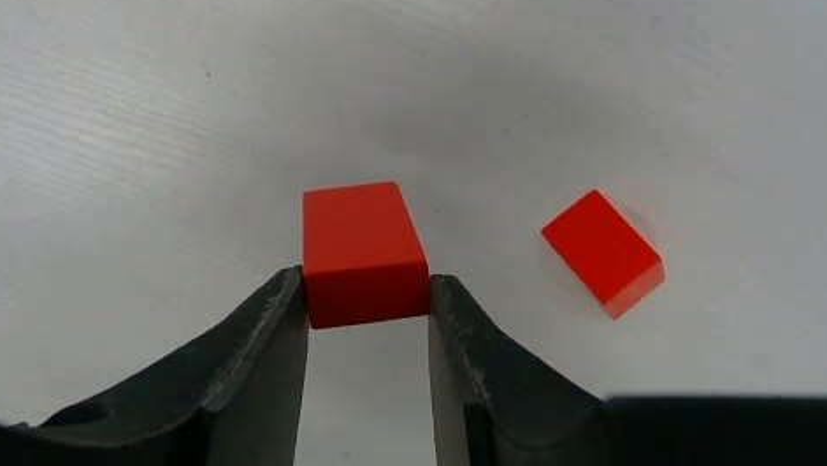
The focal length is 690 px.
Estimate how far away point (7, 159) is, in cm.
22.1
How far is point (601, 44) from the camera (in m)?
0.228
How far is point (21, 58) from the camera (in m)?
0.212
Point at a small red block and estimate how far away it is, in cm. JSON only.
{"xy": [364, 259], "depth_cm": 13.7}
